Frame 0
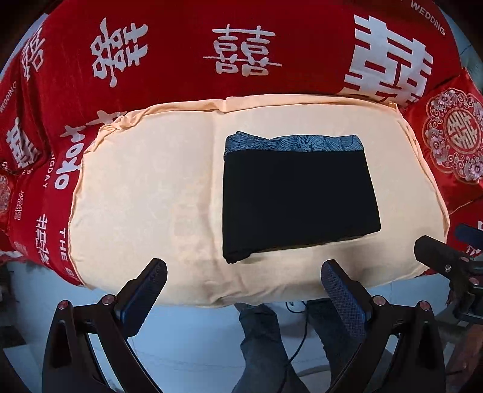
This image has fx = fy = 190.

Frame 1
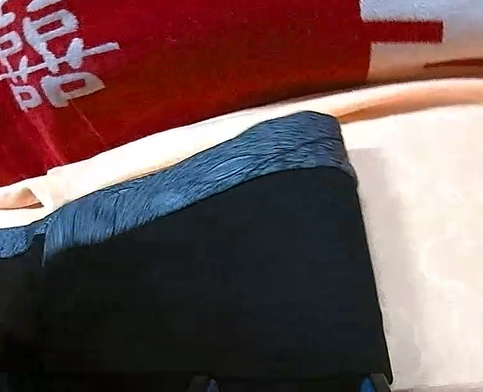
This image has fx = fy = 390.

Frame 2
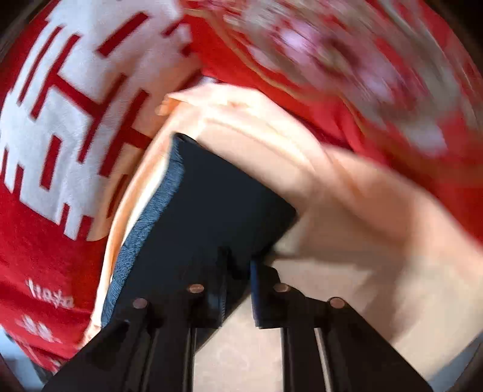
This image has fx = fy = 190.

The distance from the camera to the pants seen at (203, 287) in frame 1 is 0.207 m.
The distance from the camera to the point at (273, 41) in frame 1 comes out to 0.284 m.
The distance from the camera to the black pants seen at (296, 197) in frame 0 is 0.327 m.
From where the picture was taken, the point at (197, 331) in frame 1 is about 0.194 m away.
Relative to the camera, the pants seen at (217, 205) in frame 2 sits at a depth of 0.163 m.
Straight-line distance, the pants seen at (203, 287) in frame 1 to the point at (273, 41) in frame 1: 0.190 m.
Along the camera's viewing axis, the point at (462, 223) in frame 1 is 0.208 m out.
